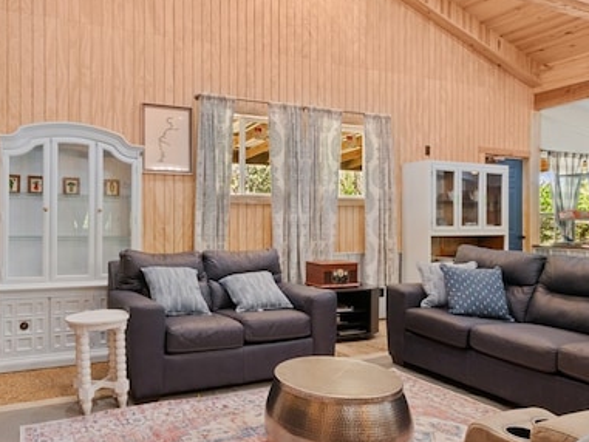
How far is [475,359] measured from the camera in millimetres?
3487

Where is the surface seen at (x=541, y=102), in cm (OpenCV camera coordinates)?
(310, -152, 694)

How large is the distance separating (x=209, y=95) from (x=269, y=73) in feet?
2.50

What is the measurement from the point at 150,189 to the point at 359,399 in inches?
116

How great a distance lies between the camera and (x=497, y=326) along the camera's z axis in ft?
11.5

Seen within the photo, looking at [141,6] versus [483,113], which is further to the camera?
[483,113]

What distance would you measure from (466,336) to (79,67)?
12.2 ft

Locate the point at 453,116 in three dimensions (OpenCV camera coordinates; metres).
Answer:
(1.87, -1.26, 6.38)

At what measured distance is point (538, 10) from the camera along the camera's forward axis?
5834 millimetres

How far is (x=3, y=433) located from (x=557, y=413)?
3.07 metres

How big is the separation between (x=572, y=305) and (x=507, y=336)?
63 cm

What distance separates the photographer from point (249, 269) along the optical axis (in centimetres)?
407

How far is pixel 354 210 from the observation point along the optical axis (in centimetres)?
569

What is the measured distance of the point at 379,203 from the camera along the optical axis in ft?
18.7

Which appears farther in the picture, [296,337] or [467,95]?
[467,95]

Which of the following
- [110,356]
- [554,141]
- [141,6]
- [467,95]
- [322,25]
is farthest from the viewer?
[554,141]

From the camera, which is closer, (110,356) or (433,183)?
(110,356)

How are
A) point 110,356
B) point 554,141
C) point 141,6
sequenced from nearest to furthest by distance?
point 110,356, point 141,6, point 554,141

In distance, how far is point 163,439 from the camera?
2.52m

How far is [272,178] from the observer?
5008mm

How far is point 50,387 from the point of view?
322 cm

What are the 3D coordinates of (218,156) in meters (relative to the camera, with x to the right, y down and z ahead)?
(-0.73, -0.61, 4.68)

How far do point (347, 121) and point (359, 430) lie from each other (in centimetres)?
395
